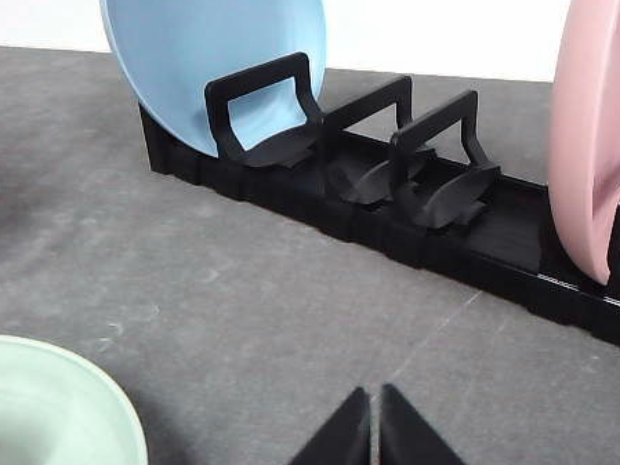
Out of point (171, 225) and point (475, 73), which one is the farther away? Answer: point (475, 73)
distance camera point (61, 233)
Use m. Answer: 0.421 m
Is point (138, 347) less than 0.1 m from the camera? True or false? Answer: false
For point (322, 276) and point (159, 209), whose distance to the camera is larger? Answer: point (159, 209)
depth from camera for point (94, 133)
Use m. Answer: 0.568 m
